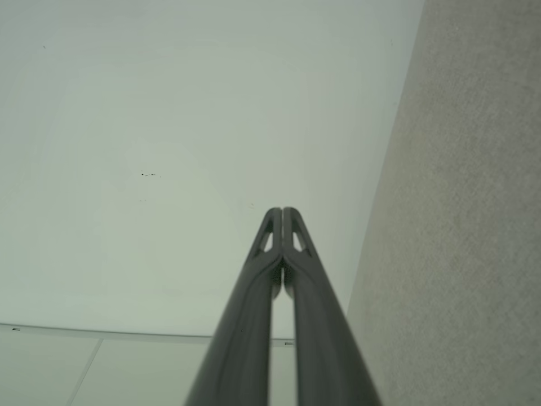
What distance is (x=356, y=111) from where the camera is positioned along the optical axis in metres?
0.55

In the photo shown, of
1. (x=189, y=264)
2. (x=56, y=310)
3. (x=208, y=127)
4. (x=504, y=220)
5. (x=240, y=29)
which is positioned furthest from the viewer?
(x=56, y=310)

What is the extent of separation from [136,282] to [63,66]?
65.7 cm

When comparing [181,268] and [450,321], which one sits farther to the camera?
[181,268]

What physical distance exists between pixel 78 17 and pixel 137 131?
0.23 metres

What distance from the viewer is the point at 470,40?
0.640 feet

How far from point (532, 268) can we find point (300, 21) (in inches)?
19.19

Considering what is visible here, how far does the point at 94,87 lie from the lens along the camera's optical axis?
561mm

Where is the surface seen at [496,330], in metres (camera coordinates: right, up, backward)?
(0.149, -0.084, -0.172)

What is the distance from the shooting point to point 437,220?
24.0 cm

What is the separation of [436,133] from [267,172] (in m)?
0.44

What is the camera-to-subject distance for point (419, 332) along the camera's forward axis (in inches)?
10.61

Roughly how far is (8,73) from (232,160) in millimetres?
487

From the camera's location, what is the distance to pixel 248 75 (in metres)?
0.53

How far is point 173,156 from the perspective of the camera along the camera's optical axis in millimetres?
644

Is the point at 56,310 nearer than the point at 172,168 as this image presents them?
No

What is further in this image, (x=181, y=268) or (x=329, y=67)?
(x=181, y=268)

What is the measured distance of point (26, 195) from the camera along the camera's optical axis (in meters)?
0.73

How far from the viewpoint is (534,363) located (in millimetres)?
144

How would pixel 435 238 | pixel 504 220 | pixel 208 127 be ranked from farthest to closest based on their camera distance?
1. pixel 208 127
2. pixel 435 238
3. pixel 504 220

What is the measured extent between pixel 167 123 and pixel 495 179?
58.6 cm

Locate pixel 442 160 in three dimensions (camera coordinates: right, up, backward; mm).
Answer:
(149, 37, -232)

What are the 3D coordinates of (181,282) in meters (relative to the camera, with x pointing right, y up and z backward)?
(-0.291, -0.260, -0.911)
